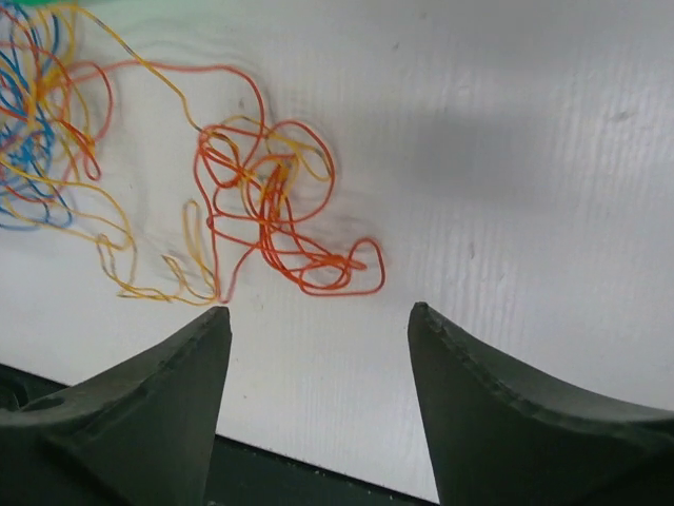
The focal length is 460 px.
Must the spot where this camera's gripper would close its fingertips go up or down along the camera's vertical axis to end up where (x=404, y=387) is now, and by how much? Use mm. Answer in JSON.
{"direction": "down", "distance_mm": 62}

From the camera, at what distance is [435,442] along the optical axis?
0.378 ft

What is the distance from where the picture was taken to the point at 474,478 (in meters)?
0.09

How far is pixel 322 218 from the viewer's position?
0.25 metres

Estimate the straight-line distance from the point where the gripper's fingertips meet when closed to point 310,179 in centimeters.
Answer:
11.0

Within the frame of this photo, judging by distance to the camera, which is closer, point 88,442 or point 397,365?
point 88,442

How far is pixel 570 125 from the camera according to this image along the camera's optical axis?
196 mm

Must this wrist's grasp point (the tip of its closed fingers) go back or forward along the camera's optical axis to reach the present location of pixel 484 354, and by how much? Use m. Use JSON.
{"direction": "back", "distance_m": 0.052}

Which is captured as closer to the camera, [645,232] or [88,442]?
[88,442]

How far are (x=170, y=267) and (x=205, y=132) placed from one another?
96 mm

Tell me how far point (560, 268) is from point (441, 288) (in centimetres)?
5.7

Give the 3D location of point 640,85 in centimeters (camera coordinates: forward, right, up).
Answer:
(18.3, 12.1, 6.7)

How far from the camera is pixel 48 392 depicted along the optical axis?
38.7cm

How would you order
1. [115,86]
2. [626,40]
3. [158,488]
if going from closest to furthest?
[158,488] → [626,40] → [115,86]

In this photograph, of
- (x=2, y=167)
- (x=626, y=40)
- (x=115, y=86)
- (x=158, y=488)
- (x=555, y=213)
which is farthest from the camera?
(x=2, y=167)

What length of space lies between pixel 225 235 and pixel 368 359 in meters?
0.11

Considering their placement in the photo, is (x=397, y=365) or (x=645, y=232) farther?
(x=397, y=365)

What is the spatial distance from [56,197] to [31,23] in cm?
11.0

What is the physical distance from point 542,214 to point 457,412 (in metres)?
0.14

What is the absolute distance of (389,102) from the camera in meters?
0.22

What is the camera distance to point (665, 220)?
7.72 inches

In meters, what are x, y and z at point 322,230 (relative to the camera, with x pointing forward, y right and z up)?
(0.250, -0.009, 0.013)

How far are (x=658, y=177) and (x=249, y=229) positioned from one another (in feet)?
0.66

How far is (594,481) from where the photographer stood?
0.05 meters

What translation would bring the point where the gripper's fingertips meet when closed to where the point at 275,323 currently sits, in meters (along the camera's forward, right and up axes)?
(0.133, -0.032, -0.026)

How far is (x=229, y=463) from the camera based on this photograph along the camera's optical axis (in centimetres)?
34.1

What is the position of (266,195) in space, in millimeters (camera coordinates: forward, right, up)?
(254, -41, 33)
